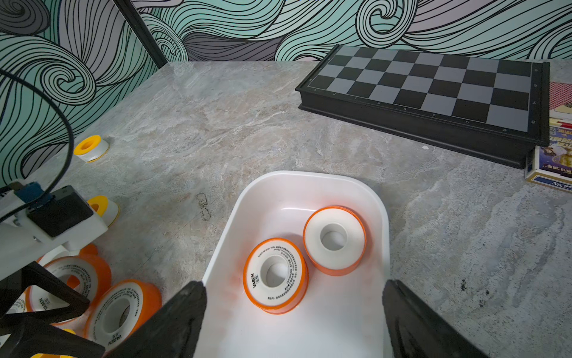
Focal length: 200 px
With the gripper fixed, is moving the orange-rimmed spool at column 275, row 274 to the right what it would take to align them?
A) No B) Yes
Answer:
B) Yes
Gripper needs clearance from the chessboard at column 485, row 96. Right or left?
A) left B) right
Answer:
A) left
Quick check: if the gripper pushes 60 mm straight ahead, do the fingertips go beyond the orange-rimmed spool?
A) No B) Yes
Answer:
A) No
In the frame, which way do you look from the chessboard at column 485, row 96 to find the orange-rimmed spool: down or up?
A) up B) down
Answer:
B) down
